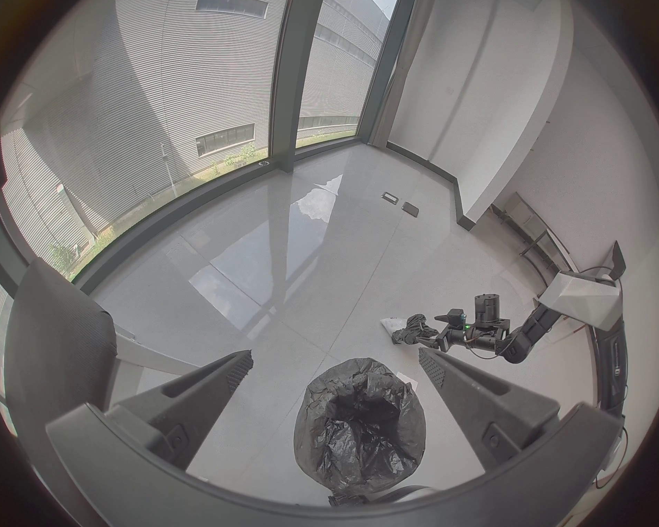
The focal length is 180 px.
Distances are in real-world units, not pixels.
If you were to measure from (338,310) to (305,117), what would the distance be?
1.313 m

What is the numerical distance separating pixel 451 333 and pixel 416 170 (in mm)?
1998

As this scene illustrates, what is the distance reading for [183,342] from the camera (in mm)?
423

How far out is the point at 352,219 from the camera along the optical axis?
942mm

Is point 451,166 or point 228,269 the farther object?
point 451,166

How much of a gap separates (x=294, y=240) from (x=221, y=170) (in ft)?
1.905

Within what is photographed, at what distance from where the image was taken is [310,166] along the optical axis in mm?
1232

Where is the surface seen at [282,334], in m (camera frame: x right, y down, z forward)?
(-0.146, 0.221, 0.525)

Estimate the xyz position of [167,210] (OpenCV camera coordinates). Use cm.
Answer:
(-73.3, -24.1, 62.3)

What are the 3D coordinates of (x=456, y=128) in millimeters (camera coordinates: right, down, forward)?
(1457, -1549, 1479)

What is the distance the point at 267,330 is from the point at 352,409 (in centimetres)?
34.4

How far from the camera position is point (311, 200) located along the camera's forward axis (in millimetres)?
968

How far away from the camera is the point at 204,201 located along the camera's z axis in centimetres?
75.7

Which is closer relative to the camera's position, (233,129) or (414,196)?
(233,129)

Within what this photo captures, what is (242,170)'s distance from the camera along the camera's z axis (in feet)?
3.016

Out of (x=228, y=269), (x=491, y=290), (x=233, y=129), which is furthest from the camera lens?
(x=491, y=290)

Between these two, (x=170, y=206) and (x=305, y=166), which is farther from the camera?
(x=305, y=166)

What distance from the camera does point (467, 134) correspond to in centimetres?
145.3

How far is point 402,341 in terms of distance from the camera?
53.9 centimetres

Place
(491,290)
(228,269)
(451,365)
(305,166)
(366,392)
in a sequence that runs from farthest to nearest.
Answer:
(305,166), (491,290), (228,269), (366,392), (451,365)

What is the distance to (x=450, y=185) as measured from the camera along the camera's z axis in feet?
6.023

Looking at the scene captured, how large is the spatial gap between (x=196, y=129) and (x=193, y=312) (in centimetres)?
75.4

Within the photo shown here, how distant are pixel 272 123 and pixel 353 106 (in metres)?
1.144
